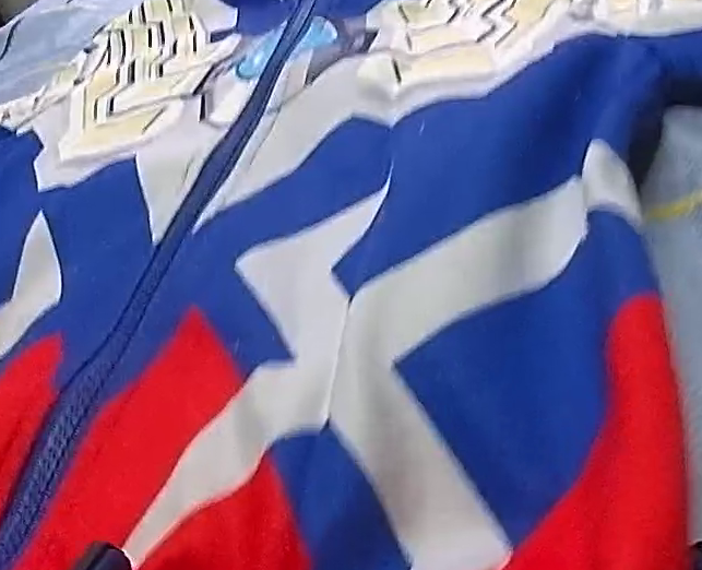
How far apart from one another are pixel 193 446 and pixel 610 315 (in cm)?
9.3

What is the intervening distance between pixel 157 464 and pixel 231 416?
0.069ft

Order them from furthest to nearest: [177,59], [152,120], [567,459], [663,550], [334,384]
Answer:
[177,59], [152,120], [334,384], [567,459], [663,550]

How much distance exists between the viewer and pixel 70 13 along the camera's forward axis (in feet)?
1.93

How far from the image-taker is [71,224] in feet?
0.82

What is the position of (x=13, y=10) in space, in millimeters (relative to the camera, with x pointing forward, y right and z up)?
(1667, -984, 822)

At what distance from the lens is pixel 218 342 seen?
168mm

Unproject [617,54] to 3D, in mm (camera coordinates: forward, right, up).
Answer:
(216, 93, 85)

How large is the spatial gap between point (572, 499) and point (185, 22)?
14.82 inches

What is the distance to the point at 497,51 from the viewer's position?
248mm

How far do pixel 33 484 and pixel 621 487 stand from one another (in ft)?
0.46

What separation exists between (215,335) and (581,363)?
9.1 cm

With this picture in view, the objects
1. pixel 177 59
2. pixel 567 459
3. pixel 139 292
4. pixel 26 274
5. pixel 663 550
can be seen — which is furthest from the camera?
pixel 177 59

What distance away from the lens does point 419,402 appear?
0.13 m

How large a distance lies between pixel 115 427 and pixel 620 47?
207 millimetres

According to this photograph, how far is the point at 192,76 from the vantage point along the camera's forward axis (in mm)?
329

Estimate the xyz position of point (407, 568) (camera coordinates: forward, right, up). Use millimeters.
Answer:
(116, 10, -52)

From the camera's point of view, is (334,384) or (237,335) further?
(237,335)

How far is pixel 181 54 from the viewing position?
356 millimetres

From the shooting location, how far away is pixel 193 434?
0.484 feet

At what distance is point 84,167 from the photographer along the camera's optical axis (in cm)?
29.0

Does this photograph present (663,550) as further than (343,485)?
No

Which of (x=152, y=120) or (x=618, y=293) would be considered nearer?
(x=618, y=293)
